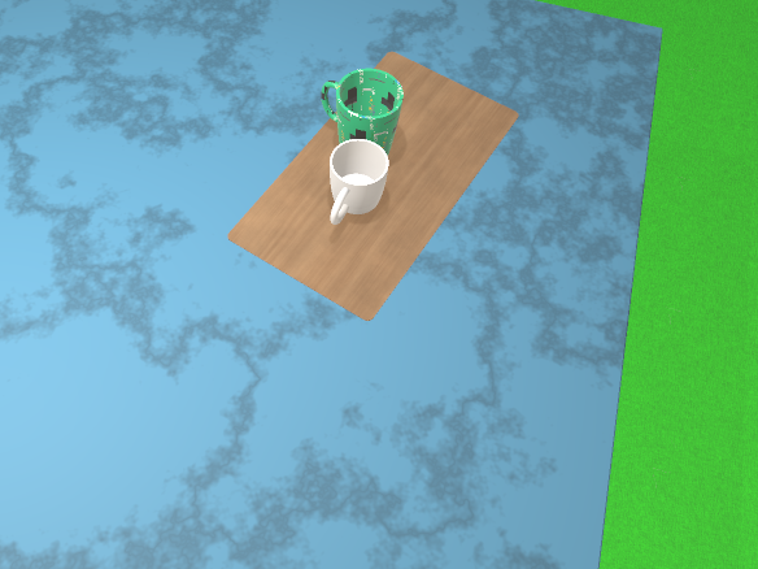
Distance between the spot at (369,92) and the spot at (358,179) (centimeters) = 12.5
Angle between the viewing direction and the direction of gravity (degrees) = 30
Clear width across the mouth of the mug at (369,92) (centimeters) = 8.2
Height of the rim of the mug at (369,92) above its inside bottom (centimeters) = 10.7
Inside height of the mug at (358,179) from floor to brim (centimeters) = 6.7
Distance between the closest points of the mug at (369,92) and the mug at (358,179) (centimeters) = 0.7
